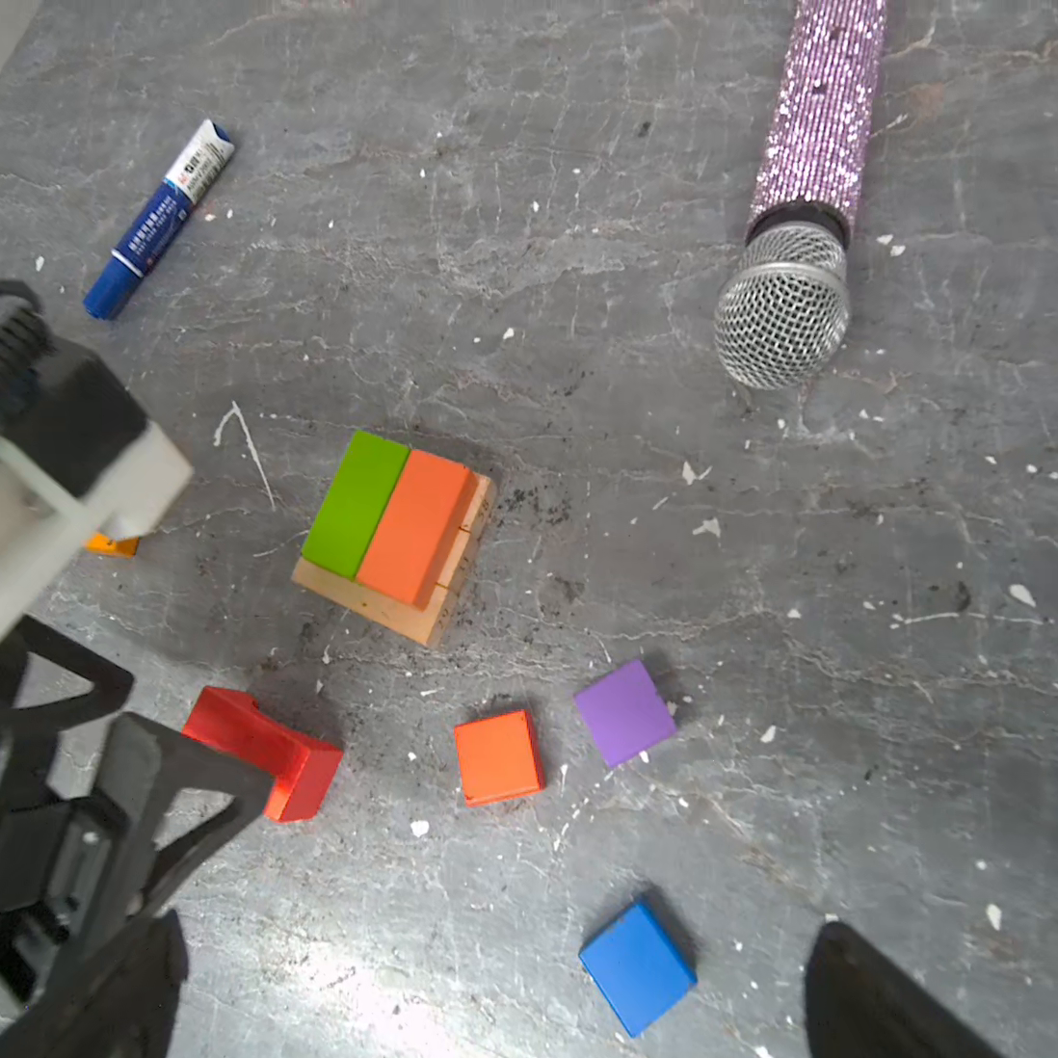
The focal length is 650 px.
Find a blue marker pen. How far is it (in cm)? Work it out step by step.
Pixel: (200, 162)
Opposite edges: (91, 316), (222, 132)
Apparent size = √((222 - 91)² + (316 - 132)²) = 226 px
Actual size ≈ 12.9 cm
Distance = focal length · actual size / apparent size = 650 · 12.9 / 226 = 37.1 cm
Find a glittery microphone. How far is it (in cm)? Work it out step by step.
Pixel: (785, 295)
Opposite edges: (757, 177), (857, 204)
Apparent size = √((857 - 757)² + (204 - 177)²) = 104 px
Actual size ≈ 4.0 cm
Distance = focal length · actual size / apparent size = 650 · 4.0 / 104 = 25.0 cm
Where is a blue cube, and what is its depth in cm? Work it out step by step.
Pixel: (644, 977)
Opposite edges: (603, 992), (672, 944)
Apparent size = √((672 - 603)² + (992 - 944)²) = 84 px
Actual size ≈ 2.9 cm
Distance = focal length · actual size / apparent size = 650 · 2.9 / 84 = 22.4 cm
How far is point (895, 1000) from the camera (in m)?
0.076
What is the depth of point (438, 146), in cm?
36.1
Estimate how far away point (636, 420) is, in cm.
29.1
